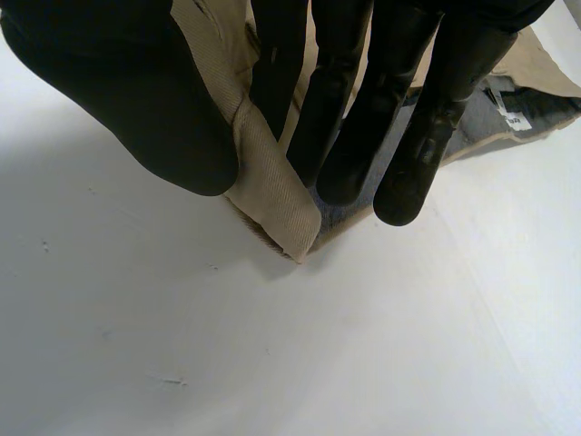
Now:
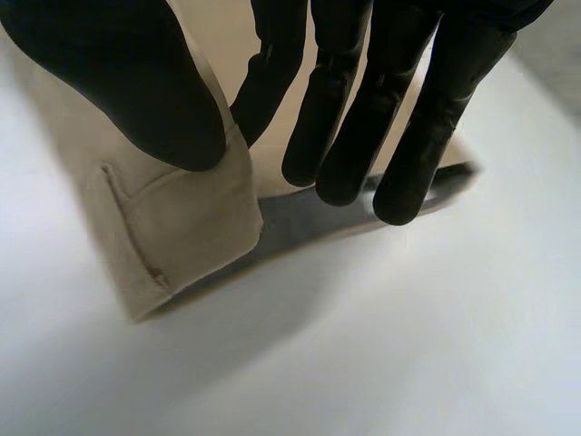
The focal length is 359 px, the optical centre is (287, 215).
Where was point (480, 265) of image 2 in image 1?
[533, 249]
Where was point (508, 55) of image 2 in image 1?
[567, 10]
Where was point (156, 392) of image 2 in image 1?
[142, 388]
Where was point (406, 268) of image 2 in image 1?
[458, 244]
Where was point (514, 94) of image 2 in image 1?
[566, 56]
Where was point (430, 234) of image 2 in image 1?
[486, 206]
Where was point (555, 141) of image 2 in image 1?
out of view
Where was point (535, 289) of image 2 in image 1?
out of view
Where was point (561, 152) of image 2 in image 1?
out of view
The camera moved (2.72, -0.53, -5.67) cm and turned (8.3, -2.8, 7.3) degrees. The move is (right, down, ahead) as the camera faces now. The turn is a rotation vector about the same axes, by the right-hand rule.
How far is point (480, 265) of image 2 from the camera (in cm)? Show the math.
In image 1: (533, 249)
Lens distortion: small
Without the rotation = (533, 249) rotated by (-8.3, 2.8, -7.3) degrees = (571, 270)
Parallax in x = 571 - 480 = 91 px
Pixels from centre = 571 - 287 = 284 px
Depth = (focal length * move right - pixels from centre * move ahead) / parallax = (359 * 2.72 - 284 * (-5.67)) / 91 = (976.48 - (-1610.28)) / 91 = 2586.76 / 91 = 28.4 cm
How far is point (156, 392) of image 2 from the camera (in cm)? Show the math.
In image 1: (142, 388)
Lens distortion: small
Without the rotation = (142, 388) rotated by (-8.3, 2.8, -7.3) degrees = (178, 471)
Parallax in y = 471 - 392 = 79 px
Pixels from centre = 471 - 215 = 256 px
Depth = (focal length * move down - pixels from centre * move ahead) / parallax = (359 * (-0.53) - 256 * (-5.67)) / 79 = (-190.27 - (-1451.52)) / 79 = 1261.25 / 79 = 16.0 cm
